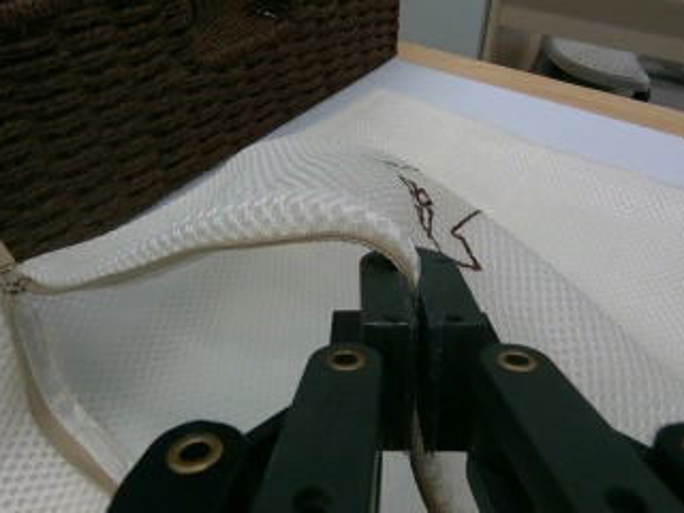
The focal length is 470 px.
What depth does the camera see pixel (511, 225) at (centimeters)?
26.5 cm
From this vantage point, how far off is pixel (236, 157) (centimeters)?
32.8 cm
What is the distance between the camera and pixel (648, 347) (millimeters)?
202 mm
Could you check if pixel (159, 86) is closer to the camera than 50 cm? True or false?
true
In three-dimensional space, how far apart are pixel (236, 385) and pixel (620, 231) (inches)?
8.8 in
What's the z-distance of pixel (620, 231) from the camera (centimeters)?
25.6 cm
